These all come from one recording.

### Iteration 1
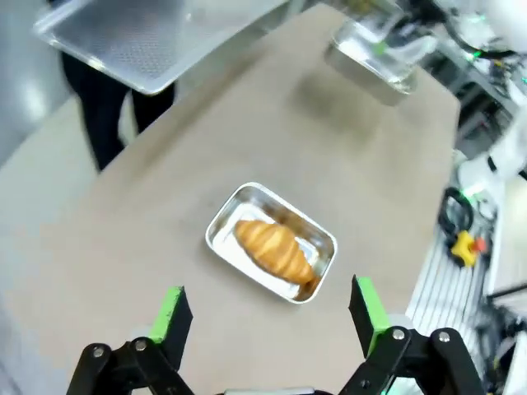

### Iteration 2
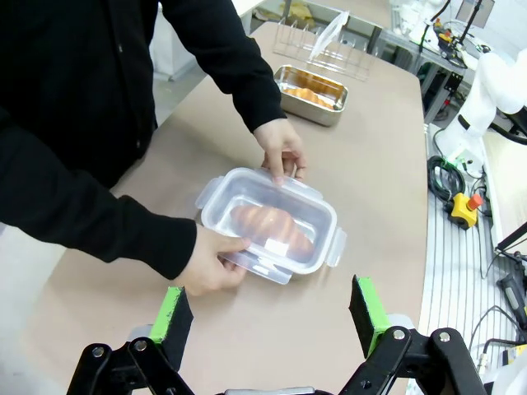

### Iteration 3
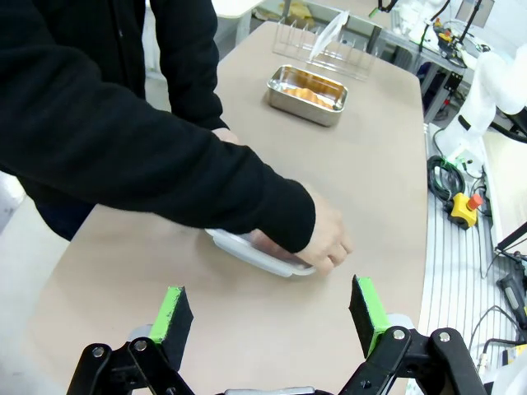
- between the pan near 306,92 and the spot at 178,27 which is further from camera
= pan near 306,92
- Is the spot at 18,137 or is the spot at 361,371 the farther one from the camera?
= spot at 18,137
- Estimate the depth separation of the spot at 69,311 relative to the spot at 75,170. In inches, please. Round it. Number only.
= 5
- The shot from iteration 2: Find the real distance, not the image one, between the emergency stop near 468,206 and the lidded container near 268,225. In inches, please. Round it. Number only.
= 25
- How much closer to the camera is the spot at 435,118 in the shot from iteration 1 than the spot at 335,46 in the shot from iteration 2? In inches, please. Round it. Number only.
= 7
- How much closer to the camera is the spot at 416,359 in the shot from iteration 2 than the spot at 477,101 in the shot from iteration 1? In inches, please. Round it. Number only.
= 65
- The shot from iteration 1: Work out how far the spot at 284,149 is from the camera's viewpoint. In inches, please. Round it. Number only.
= 23
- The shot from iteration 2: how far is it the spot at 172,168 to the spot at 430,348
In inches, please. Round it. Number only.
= 21
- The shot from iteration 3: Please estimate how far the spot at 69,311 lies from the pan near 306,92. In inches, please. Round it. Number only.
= 26
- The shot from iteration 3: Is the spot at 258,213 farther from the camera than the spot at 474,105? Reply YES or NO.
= NO.
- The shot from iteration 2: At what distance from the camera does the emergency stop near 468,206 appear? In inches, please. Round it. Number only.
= 28
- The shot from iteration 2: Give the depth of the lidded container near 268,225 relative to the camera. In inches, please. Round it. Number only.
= 18
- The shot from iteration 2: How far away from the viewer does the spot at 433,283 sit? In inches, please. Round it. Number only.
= 25
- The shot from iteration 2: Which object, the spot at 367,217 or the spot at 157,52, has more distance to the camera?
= spot at 157,52
